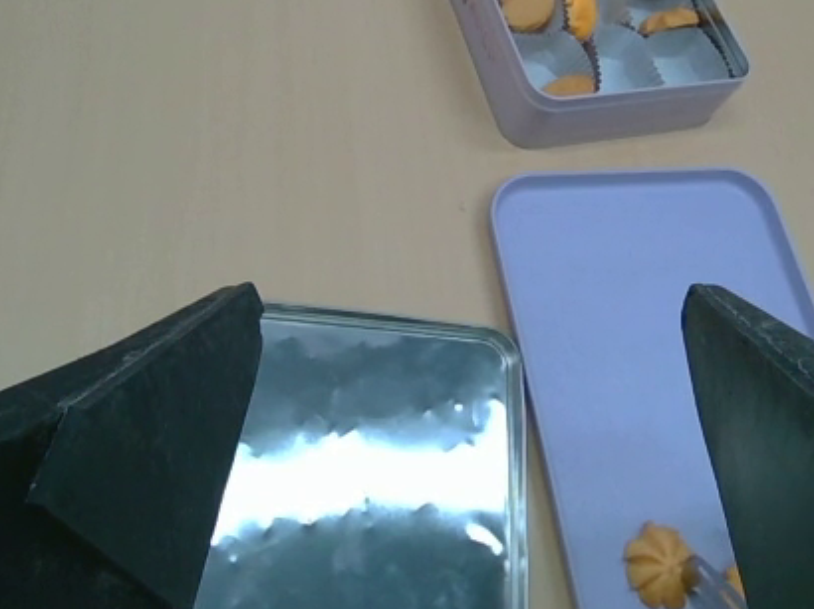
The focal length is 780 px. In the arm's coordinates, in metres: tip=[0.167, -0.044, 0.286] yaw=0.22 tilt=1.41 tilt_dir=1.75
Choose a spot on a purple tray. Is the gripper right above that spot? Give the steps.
Purple tray: at (600, 250)
Spot straight below the gripper: (323, 515)
Offset right in the picture ≈ 0.160 m
Offset up in the picture ≈ 0.169 m
Picture right, in the arm's axes = (cos(yaw), sin(yaw)) = (cos(0.22), sin(0.22)) = (0.976, 0.218)
Picture up, in the arm's axes = (-sin(yaw), cos(yaw)) = (-0.218, 0.976)
Move = offset right * picture right + offset up * picture up = 0.160 * (0.976, 0.218) + 0.169 * (-0.218, 0.976) = (0.119, 0.200) m
New position = tip + move = (0.167, -0.044) + (0.119, 0.200) = (0.286, 0.156) m
Length of the move = sqrt(0.119^2 + 0.200^2) = 0.233 m
Lined up (within 0.02 m)? 0.233 >= 0.02, so no
